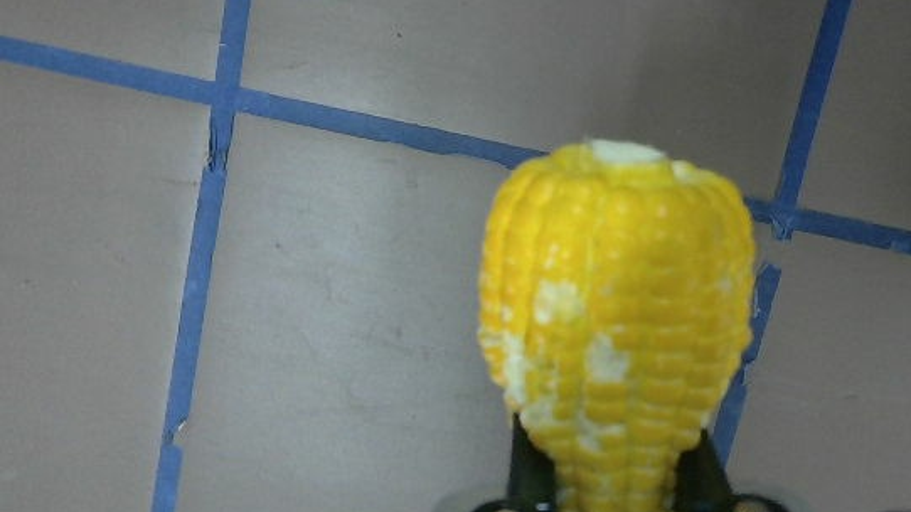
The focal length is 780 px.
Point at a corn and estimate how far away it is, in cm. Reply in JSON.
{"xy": [615, 278], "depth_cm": 13.1}
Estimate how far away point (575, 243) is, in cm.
13.3
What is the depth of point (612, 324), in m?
0.131
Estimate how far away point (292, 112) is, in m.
0.321
